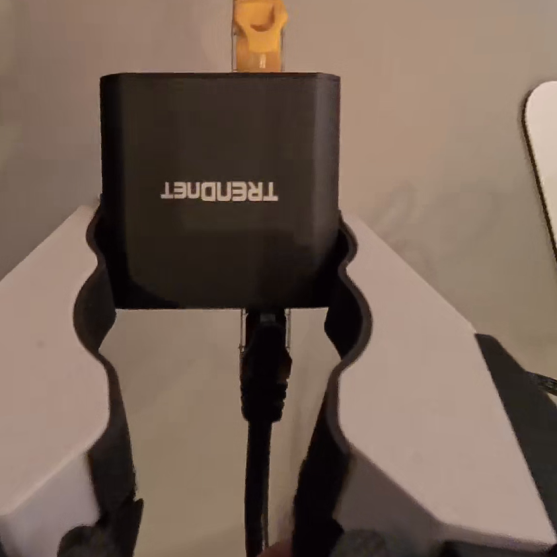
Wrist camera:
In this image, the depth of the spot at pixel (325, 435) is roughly 78mm.
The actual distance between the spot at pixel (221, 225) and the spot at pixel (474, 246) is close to 248mm.
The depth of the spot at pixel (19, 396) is 74mm.
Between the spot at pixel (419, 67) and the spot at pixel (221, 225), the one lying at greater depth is the spot at pixel (419, 67).
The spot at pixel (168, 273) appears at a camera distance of 114mm.
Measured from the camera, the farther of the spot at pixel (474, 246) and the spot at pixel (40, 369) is the spot at pixel (474, 246).
